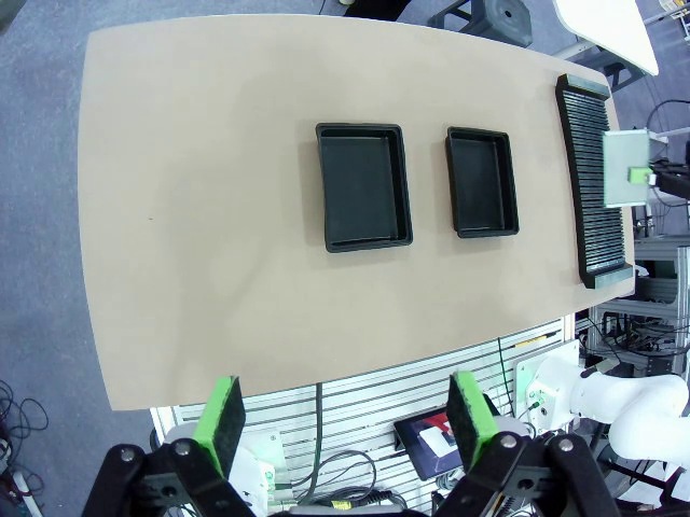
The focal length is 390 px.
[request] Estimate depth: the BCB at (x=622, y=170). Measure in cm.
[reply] 45.4
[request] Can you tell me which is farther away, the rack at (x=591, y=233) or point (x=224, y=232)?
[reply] rack at (x=591, y=233)
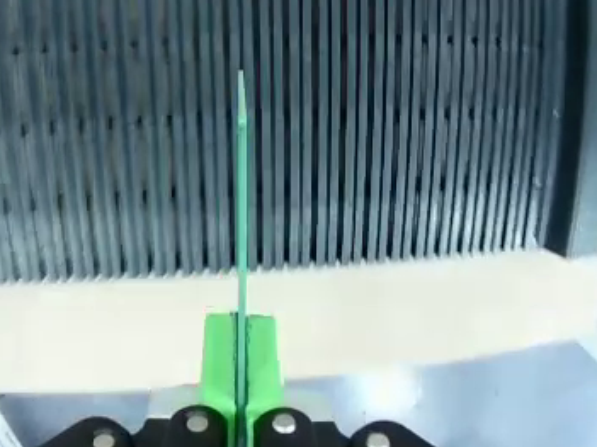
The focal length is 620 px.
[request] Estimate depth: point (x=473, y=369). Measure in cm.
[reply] 163.4
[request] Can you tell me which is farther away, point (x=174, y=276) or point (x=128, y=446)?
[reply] point (x=174, y=276)
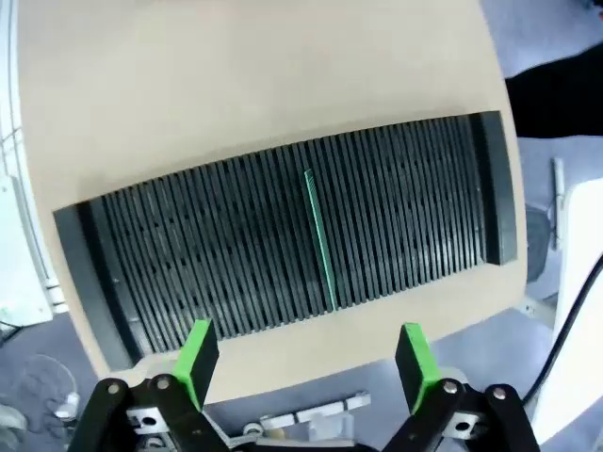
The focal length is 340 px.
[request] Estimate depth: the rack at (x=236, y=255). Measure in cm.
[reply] 32.0
